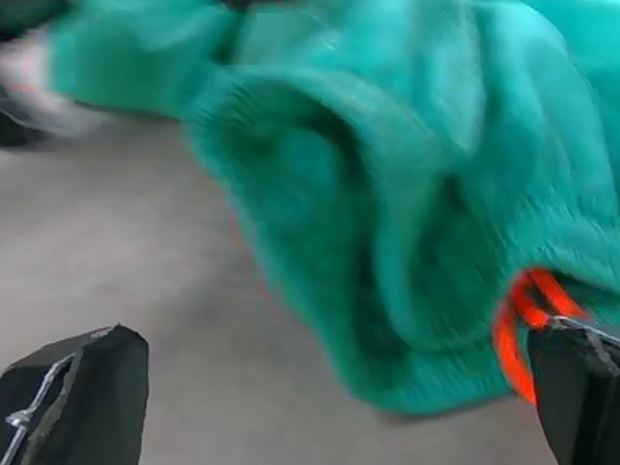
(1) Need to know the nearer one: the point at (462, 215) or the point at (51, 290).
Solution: the point at (462, 215)
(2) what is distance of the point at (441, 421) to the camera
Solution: 15.5 cm
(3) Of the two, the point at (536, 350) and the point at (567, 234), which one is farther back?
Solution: the point at (567, 234)
